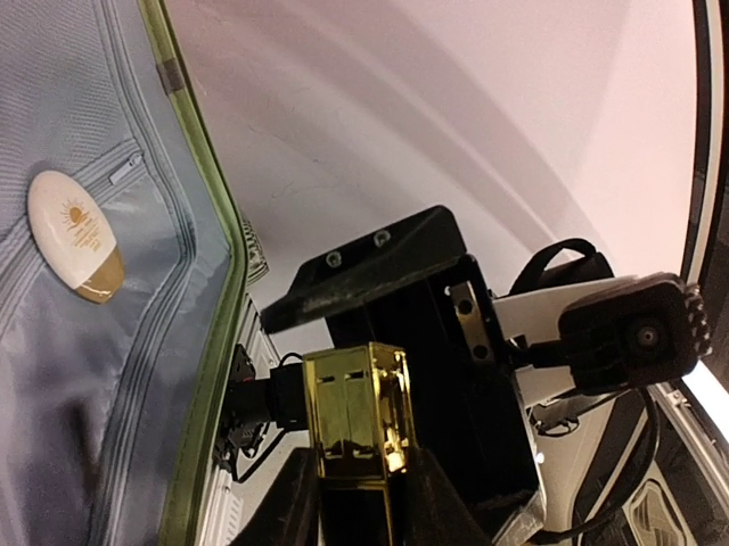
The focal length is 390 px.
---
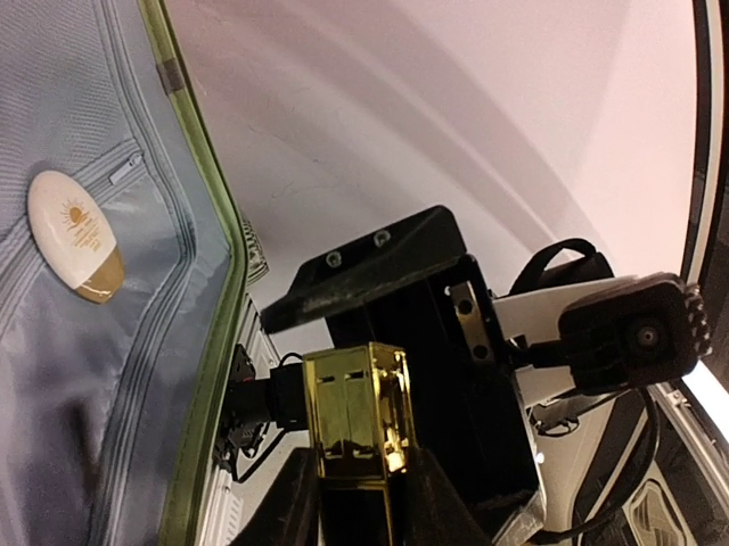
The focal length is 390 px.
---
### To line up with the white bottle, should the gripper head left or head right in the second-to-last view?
left

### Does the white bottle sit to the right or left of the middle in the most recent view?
left

